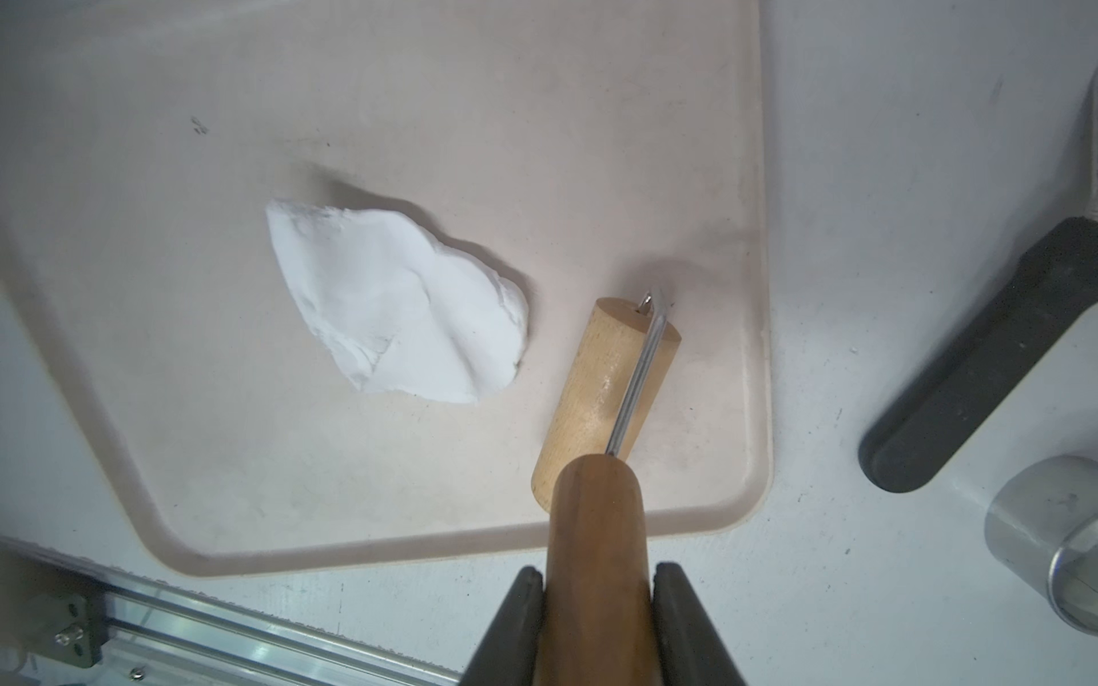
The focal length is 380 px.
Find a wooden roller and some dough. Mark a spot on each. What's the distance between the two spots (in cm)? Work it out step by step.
Wooden roller: pixel (593, 386), depth: about 15.4 cm
Dough: pixel (398, 309), depth: about 18.2 cm
Offset in the image plane: about 9.7 cm
Depth offset = 18.2 - 15.4 = 2.8 cm
Straight-line distance = sqrt(offset in the image plane^2 + depth offset^2) = sqrt(9.7^2 + 2.8^2) = 10.1 cm
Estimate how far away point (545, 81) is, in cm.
16.9
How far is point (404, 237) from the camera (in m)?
0.17
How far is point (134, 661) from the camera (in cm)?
28.7
